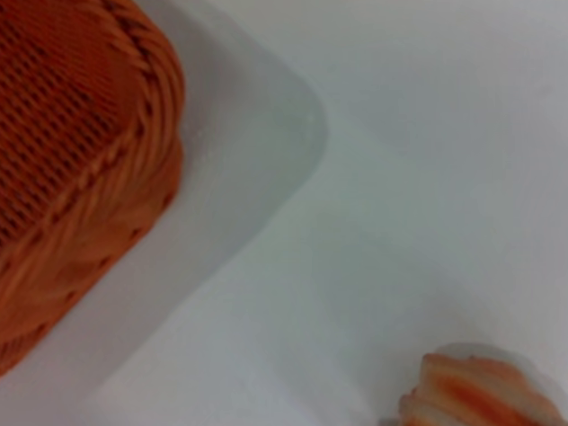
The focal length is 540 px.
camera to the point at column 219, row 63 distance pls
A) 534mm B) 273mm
B)
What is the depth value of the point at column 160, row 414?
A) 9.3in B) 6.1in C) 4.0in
A)
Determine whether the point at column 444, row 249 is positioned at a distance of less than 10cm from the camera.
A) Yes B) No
B)
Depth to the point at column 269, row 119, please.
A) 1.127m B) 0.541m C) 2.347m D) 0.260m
D)
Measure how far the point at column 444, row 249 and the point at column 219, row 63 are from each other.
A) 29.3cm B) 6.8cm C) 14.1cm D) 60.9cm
C)
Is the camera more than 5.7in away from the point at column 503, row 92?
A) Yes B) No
A)
